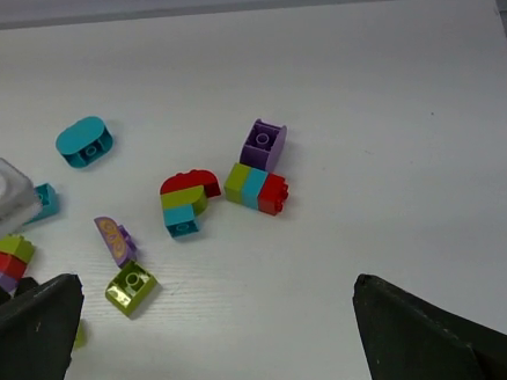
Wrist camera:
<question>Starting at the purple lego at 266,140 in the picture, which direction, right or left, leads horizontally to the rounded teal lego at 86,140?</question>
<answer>left</answer>
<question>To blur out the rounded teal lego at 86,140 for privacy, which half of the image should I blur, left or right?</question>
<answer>left</answer>
